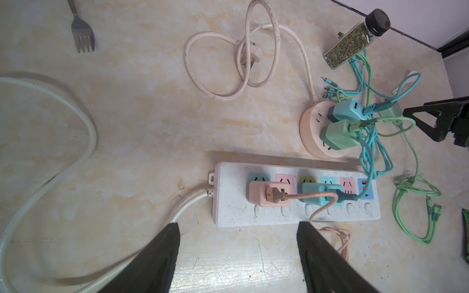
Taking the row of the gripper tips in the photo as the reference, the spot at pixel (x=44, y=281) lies below it.
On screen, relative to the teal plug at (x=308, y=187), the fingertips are lower.
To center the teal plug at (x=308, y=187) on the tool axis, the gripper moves 10.2 cm to the right and 7.1 cm down.
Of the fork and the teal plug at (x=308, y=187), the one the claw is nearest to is the teal plug.
